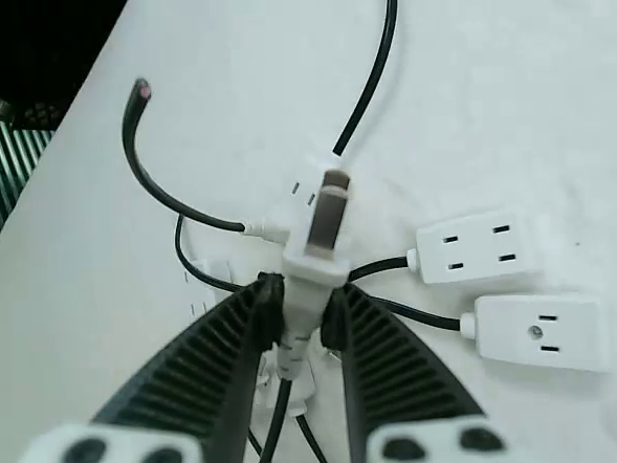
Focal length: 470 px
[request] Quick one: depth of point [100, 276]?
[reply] Around 16.5 in.
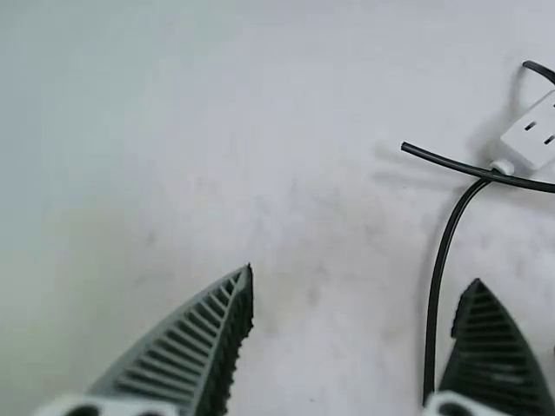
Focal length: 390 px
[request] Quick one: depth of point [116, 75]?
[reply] Around 9.3 in.
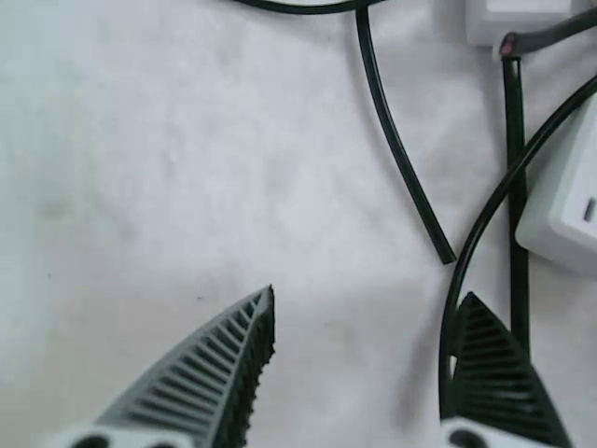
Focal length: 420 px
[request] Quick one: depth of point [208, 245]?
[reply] Around 5.3 in.
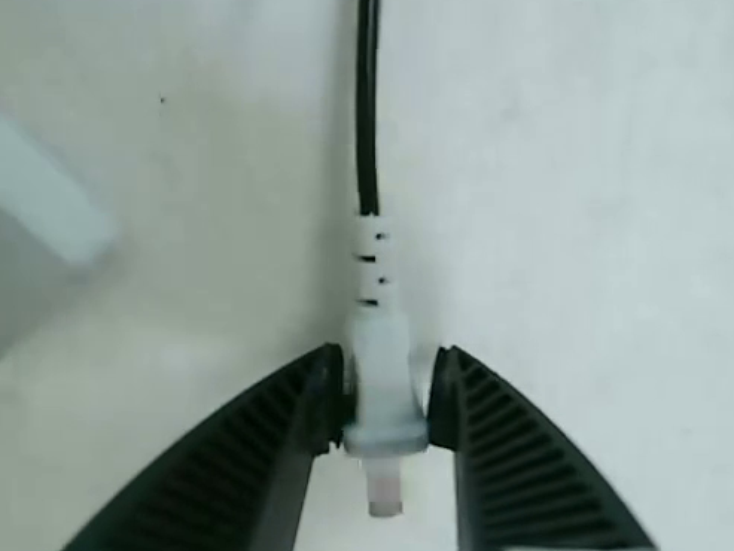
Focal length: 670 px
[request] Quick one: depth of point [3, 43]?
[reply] Around 4.4 in.
